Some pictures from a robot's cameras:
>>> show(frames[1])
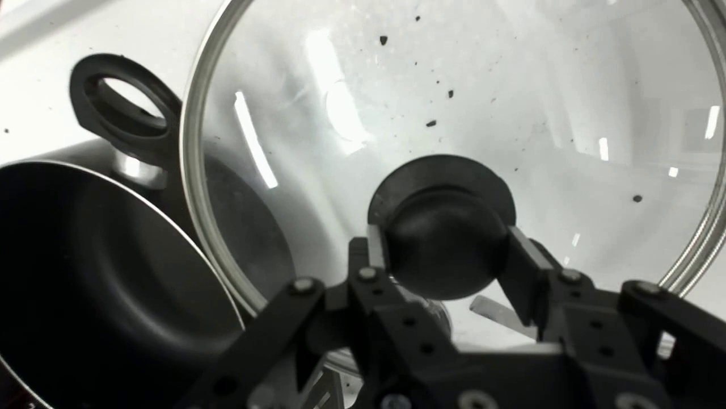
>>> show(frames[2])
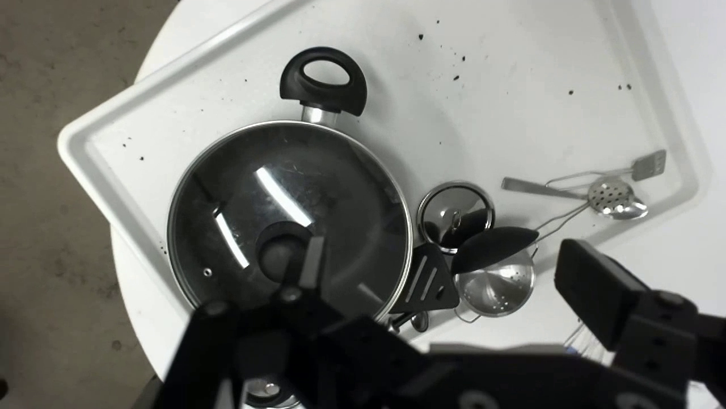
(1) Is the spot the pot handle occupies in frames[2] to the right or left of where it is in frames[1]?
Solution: Right
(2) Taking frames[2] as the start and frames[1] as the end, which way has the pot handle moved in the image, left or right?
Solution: Left
